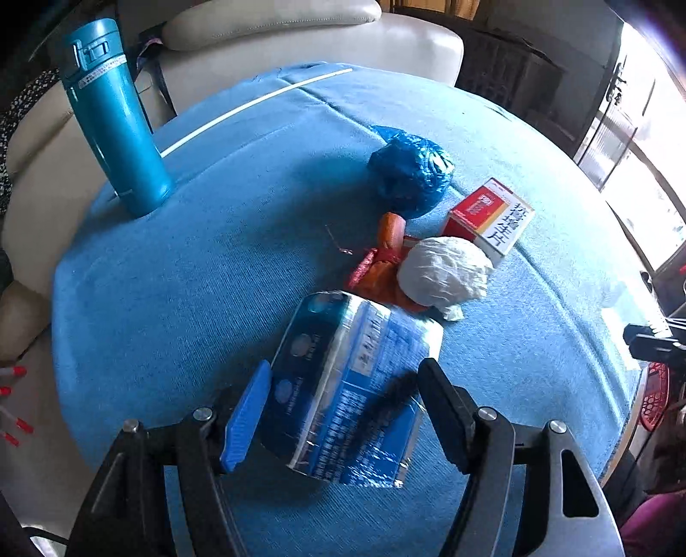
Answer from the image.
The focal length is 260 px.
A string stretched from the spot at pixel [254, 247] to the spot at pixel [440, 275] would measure 137 mm.
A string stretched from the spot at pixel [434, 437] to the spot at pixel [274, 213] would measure 205 mm.
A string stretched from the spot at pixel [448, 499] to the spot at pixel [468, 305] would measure 133 mm.
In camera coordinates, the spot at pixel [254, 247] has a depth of 193 mm.
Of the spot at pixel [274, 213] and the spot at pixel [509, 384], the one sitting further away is the spot at pixel [274, 213].
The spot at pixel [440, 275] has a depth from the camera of 128 mm.
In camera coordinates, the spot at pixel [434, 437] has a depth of 132 mm.
